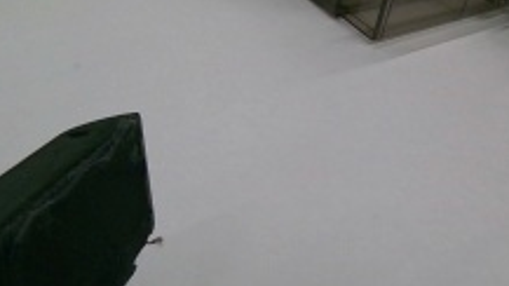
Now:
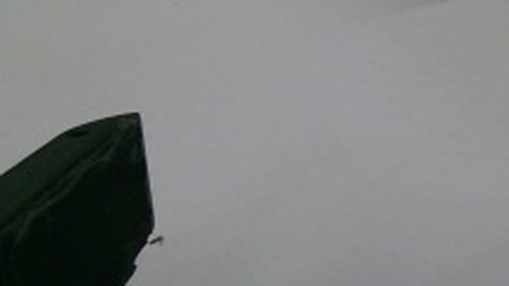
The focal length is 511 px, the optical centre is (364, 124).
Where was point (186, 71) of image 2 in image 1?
hidden
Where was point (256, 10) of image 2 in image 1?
[173, 70]
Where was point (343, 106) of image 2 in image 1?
[270, 190]
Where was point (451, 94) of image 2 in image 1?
[391, 170]
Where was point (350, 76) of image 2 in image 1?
[279, 150]
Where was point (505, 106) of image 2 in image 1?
[448, 182]
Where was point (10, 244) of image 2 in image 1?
on the gripper
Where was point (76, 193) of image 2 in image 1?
on the gripper
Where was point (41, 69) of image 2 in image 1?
out of view
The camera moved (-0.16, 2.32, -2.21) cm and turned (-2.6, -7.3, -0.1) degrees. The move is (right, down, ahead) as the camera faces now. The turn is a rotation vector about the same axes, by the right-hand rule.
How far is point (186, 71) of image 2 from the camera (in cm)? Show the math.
In image 1: hidden, so can't triangulate
Depth by eye ≈ 21.7 cm
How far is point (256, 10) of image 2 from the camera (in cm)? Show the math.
In image 1: (173, 70)
Lens distortion: small
Without the rotation = (173, 70) rotated by (2.6, 7.3, 0.1) degrees = (243, 49)
Shift in y = 49 − 10 = 39 px
Pixels from centre = 49 − 124 = -75 px
Depth = (focal length × move down − pixels from centre × move ahead) / shift = (511 × 2.32 − (-75) × (-2.21)) / 39 = (1185.52 − 165.75) / 39 = 1019.77 / 39 = 26.1 cm
